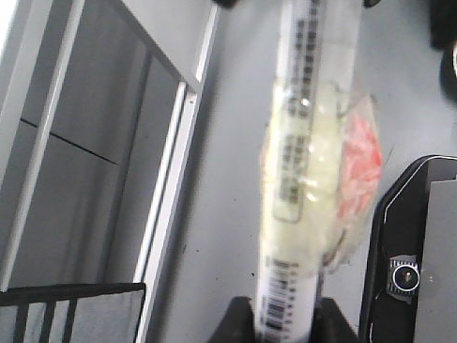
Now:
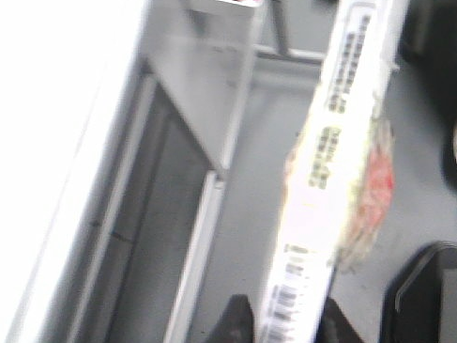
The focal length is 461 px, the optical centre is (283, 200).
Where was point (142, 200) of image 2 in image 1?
[127, 121]
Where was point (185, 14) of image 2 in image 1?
out of view
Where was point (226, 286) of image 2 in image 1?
[215, 204]
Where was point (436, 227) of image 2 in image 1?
[431, 141]
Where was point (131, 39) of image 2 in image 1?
out of view
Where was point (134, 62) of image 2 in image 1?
out of view
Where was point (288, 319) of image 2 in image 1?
moved
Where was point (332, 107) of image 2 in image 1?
moved
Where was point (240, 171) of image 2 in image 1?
[228, 89]
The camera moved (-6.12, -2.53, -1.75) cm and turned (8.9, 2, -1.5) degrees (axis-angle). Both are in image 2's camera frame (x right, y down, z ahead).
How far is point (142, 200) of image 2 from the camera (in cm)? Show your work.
In image 1: (127, 121)
Lens distortion: small
Without the rotation = (127, 121) rotated by (-8.9, -2, 1.5) degrees = (113, 189)
Disparity in x = 113 - 142 = -29 px
Pixels from centre = 113 - 283 = -170 px
Depth = (focal length * move right - pixels from centre * move ahead) / disparity = (461 * (-6.12) - (-170) * (-1.75)) / (-29) = (-2821.32 - 297.5) / (-29) = -3118.82 / (-29) = 107.5 cm
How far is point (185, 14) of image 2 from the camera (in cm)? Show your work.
In image 1: out of view, so can't triangulate
Depth by eye ≈ 50.2 cm
